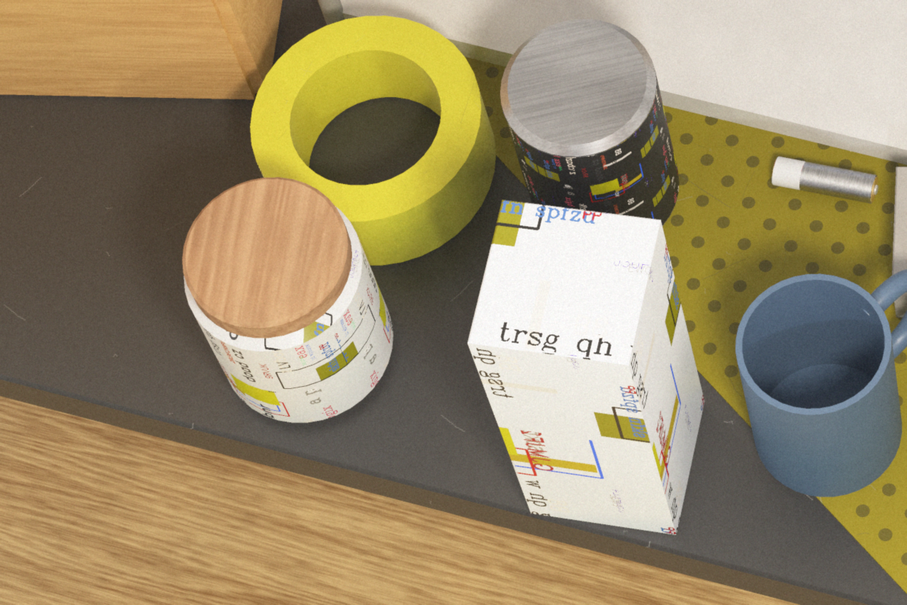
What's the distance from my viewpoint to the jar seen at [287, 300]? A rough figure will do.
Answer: Maybe 5 feet.
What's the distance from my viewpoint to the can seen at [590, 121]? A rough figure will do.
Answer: Maybe 5 feet.
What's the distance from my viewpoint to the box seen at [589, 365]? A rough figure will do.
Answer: Maybe 5 feet.
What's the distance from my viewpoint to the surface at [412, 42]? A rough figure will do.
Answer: Maybe 6 feet.
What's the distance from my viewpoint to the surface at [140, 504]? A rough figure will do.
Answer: Maybe 9 feet.
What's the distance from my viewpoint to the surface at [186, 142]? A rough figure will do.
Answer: Maybe 6 feet.
